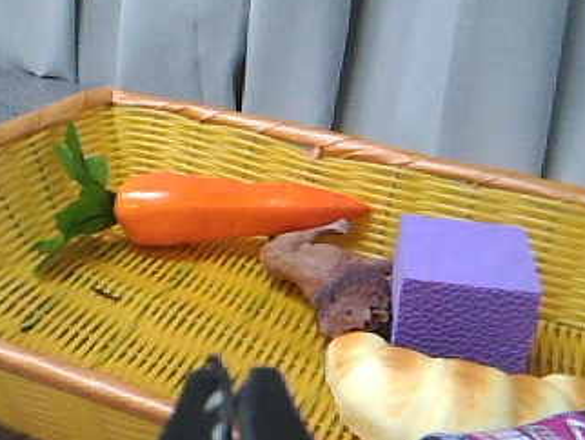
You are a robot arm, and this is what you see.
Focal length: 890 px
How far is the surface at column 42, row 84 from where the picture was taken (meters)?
Around 0.762 m.
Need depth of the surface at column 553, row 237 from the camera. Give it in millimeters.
Around 483 mm.
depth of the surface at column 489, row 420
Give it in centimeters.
Around 34.1 cm.
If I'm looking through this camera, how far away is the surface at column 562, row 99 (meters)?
Around 0.672 m.
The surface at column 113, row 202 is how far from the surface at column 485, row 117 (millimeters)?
Around 311 mm.
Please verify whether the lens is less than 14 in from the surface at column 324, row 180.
Nope.
